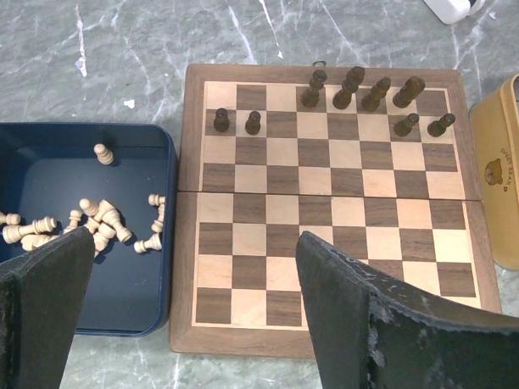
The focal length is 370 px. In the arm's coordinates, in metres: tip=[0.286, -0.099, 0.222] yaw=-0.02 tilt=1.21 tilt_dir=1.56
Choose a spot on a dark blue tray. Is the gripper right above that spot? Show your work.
Dark blue tray: at (38, 169)
Spot straight below the gripper: (204, 278)
Gap right in the image ≈ -0.179 m
Gap up in the image ≈ 0.111 m
Image right, in the arm's axes = (cos(yaw), sin(yaw)) = (cos(-0.02), sin(-0.02)) = (1.000, -0.020)
Image up, in the arm's axes = (-sin(yaw), cos(yaw)) = (0.020, 1.000)
Move = gap right × image right + gap up × image up = -0.179 × (1.000, -0.020) + 0.111 × (0.020, 1.000) = (-0.177, 0.115) m
Goal = tip + move = (0.286, -0.099) + (-0.177, 0.115) = (0.109, 0.016) m
Length of the move = √((-0.177)² + 0.115²) = 0.211 m
Lined up (within 0.02 m)? 0.211 ≥ 0.02, so no
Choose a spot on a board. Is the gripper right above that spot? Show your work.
Board: at (343, 181)
Spot straight below the gripper: (204, 278)
Gap right in the image ≈ 0.130 m
Gap up in the image ≈ 0.092 m
Image right, in the arm's axes = (cos(yaw), sin(yaw)) = (cos(-0.02), sin(-0.02)) = (1.000, -0.020)
Image up, in the arm's axes = (-sin(yaw), cos(yaw)) = (0.020, 1.000)
Move = gap right × image right + gap up × image up = 0.130 × (1.000, -0.020) + 0.092 × (0.020, 1.000) = (0.132, 0.089) m
Goal = tip + move = (0.286, -0.099) + (0.132, 0.089) = (0.418, -0.010) m
Length of the move = √(0.132² + 0.089²) = 0.159 m
Lined up (within 0.02 m)? 0.159 ≥ 0.02, so no
